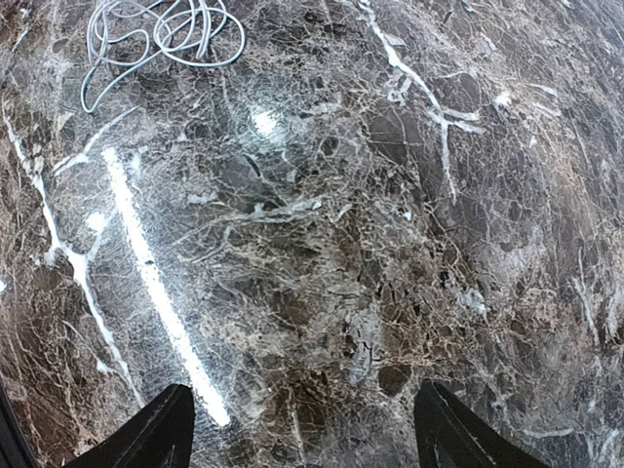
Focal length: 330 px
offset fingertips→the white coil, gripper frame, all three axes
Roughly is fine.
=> 8 cm to the left, 14 cm up and 17 cm forward
